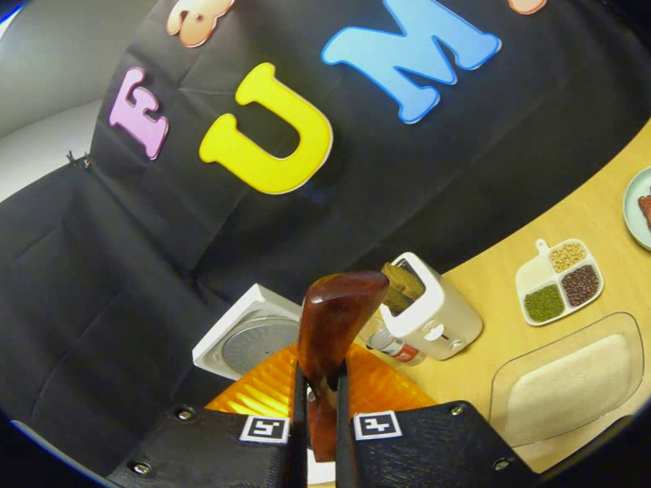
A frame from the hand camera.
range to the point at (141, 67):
52.7 centimetres
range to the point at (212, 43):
47.0 centimetres
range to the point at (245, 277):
87.9 centimetres
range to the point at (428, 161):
58.0 centimetres
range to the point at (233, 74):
52.0 centimetres
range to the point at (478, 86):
44.0 centimetres
